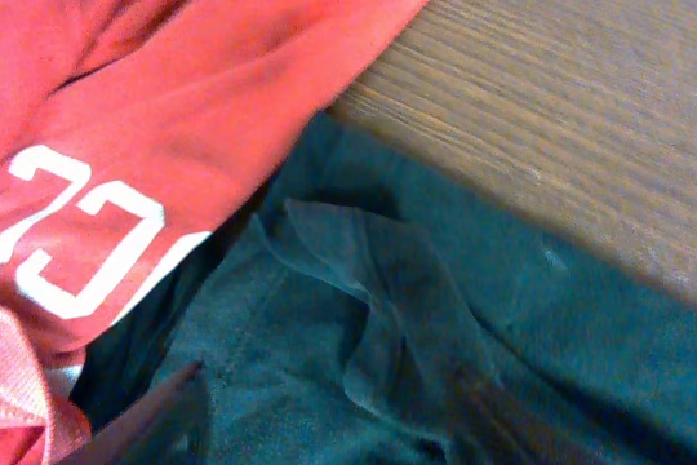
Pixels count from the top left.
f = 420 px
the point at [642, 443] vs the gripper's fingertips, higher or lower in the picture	lower
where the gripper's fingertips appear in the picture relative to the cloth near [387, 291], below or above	below
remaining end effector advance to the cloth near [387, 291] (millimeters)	36
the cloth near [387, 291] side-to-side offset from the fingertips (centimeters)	right by 1.8
